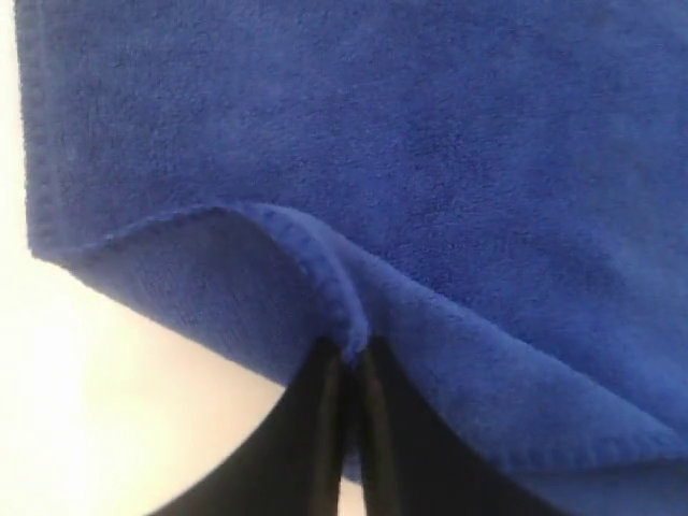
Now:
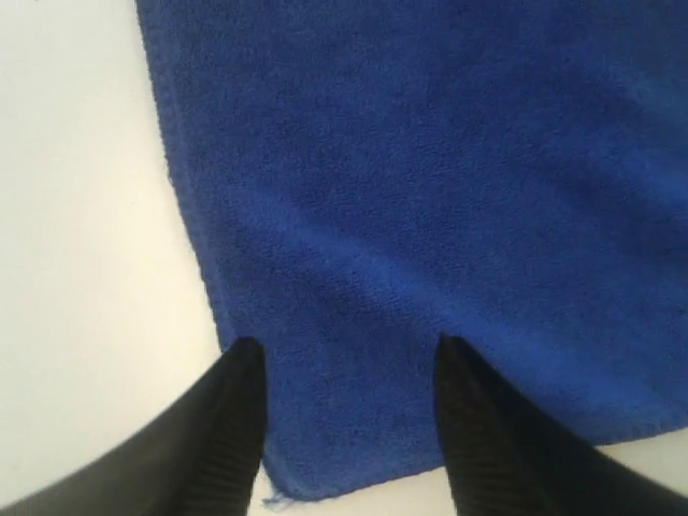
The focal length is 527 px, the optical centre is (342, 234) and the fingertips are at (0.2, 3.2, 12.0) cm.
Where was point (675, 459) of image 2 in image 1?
out of view
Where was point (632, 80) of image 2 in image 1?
[615, 246]
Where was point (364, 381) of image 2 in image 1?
out of view
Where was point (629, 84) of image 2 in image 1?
[612, 251]
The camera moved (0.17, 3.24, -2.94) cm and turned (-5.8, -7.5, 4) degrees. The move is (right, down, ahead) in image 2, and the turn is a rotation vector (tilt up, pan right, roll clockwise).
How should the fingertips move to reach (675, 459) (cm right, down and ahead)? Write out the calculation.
Same point in image 1: out of view, so can't triangulate
Estimated depth ≈ 18.0 cm
Right of the camera = (x - centre x) × depth / focal length = (675 - 342) × 18.0 / 527 = 11.4 cm
Down from the camera = (y - centre y) × depth / focal length = (459 - 234) × 18.0 / 527 = 7.7 cm
From the fingertips = (right, down, depth) - fingertips = (11.4, 7.7, 18.0) - (0.2, 3.2, 12.0) = (11.2, 4.5, 6.0) cm
Between the fingers? no
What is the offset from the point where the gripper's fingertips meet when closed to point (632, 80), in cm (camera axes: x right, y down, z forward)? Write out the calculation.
Same point in image 1: (615, 246)
Lens distortion: small
With the camera's turn undone = (615, 246) rotated by (5.8, 7.5, -4) degrees = (709, 168)
Shift in y = 168 - 80 = 88 px
Pixels from centre = 168 - 234 = -66 px
Depth = (focal length × move down - pixels from centre × move ahead) / shift = (527 × 3.24 - (-66) × (-2.94)) / 88 = (1707.48 - 194.04) / 88 = 1513.44 / 88 = 17.2 cm
Right of the camera = (x - centre x) × depth / focal length = (632 - 342) × 17.2 / 527 = 9.5 cm
Down from the camera = (y - centre y) × depth / focal length = (80 - 234) × 17.2 / 527 = -5.0 cm
From the fingertips = (right, down, depth) - fingertips = (9.5, -5.0, 17.2) - (0.2, 3.2, 12.0) = (9.3, -8.2, 5.2) cm
Between the fingers? no
